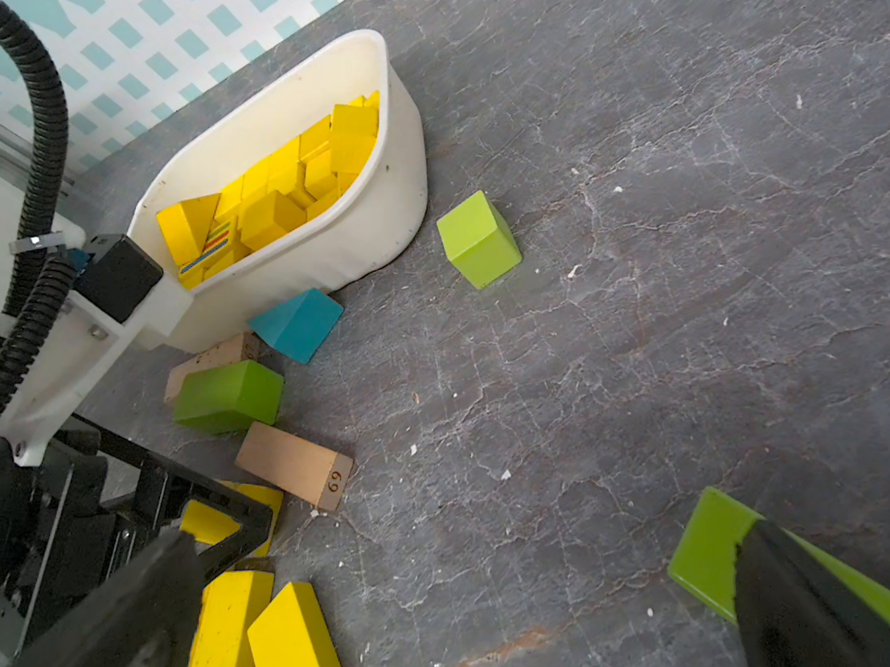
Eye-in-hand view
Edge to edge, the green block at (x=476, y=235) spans 3 cm.
